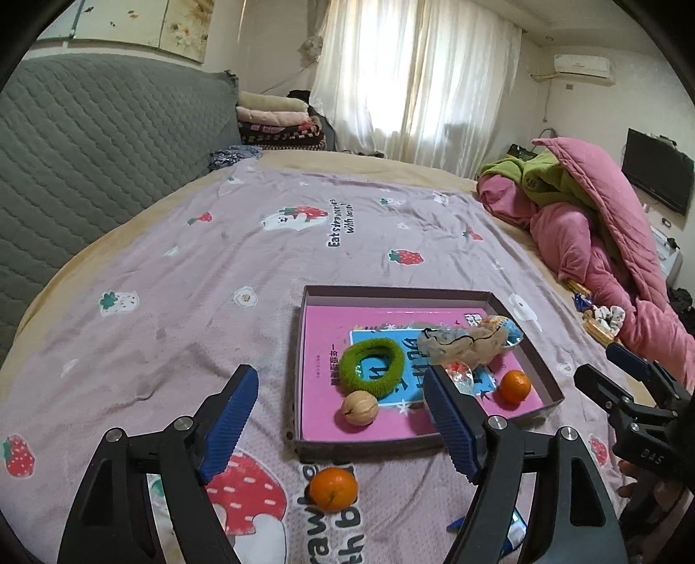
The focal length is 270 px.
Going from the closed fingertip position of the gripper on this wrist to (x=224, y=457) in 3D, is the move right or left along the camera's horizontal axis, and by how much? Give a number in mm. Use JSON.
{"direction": "left", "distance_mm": 40}

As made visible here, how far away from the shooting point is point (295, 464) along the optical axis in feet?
0.645

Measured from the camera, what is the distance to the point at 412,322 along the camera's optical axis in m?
0.367

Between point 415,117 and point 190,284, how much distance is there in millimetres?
2789

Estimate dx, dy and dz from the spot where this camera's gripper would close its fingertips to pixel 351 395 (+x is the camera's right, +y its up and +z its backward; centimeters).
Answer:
(0.8, -5.5, -10.2)

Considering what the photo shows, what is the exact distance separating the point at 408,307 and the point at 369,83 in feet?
8.700

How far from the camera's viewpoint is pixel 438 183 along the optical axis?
1182mm

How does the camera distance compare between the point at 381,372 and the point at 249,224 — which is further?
the point at 249,224

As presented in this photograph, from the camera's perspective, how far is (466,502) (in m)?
0.173

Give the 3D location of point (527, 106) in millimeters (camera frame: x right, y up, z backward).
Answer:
(2219, 2297, -2020)

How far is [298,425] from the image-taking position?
210 millimetres

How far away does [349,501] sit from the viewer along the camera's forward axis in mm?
167

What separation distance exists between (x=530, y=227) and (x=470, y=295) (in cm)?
62.2

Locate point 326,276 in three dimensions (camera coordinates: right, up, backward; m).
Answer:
(-0.027, 0.035, -0.440)

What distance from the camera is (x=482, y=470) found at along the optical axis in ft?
0.192

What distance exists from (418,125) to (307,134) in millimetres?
1375

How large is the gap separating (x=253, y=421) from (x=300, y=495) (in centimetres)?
8.6

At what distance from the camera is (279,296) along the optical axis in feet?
1.243

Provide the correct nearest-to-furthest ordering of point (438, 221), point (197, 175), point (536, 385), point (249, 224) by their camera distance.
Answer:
point (536, 385)
point (249, 224)
point (438, 221)
point (197, 175)

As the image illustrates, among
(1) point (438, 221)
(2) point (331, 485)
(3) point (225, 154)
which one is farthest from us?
(3) point (225, 154)

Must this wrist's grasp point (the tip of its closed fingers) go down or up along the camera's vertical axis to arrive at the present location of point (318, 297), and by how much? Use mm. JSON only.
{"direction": "up", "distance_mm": 35}

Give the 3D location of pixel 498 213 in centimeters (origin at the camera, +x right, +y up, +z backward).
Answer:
(60.4, 32.6, -88.2)

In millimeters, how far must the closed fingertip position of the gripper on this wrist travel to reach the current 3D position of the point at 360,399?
114

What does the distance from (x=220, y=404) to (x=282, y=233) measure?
480mm

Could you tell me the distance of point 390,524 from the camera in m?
0.161

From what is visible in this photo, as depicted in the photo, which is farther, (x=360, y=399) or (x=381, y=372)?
(x=381, y=372)

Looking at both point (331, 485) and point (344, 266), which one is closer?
point (331, 485)
